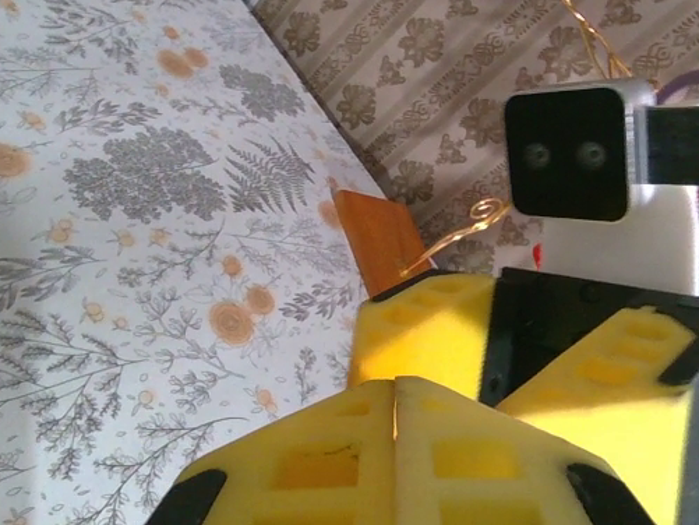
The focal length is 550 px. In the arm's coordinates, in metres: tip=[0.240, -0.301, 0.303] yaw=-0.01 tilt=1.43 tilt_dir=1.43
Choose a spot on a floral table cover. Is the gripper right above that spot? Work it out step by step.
Floral table cover: at (149, 293)
Where the gripper would land: below the picture
Gap right in the picture ≈ 0.006 m
Gap up in the picture ≈ 0.231 m
Picture right, in the arm's axes = (cos(yaw), sin(yaw)) = (cos(-0.01), sin(-0.01)) = (1.000, -0.010)
Picture up, in the arm's axes = (-sin(yaw), cos(yaw)) = (0.010, 1.000)
Move = gap right × picture right + gap up × picture up = 0.006 × (1.000, -0.010) + 0.231 × (0.010, 1.000) = (0.008, 0.231) m
Goal = tip + move = (0.240, -0.301) + (0.008, 0.231) = (0.248, -0.070) m
Distance to move = √(0.008² + 0.231²) = 0.231 m
Lined up (within 0.02 m)? 0.231 ≥ 0.02, so no
